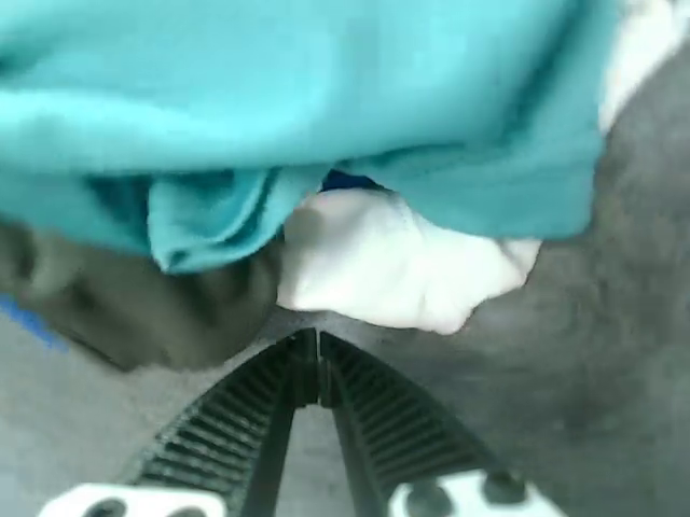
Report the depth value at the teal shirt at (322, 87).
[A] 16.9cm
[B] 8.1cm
[B]
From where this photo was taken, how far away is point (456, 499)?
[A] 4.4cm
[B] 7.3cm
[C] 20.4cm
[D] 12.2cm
[B]
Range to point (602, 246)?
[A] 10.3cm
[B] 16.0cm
[B]
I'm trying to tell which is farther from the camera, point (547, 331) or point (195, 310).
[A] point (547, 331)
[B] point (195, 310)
[A]
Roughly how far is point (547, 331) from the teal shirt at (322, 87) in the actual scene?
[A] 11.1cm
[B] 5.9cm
[A]
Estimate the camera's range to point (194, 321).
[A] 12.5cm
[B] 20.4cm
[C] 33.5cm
[A]
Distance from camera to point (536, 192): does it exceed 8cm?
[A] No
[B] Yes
[B]
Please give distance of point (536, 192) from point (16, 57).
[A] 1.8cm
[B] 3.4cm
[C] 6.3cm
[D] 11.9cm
[D]
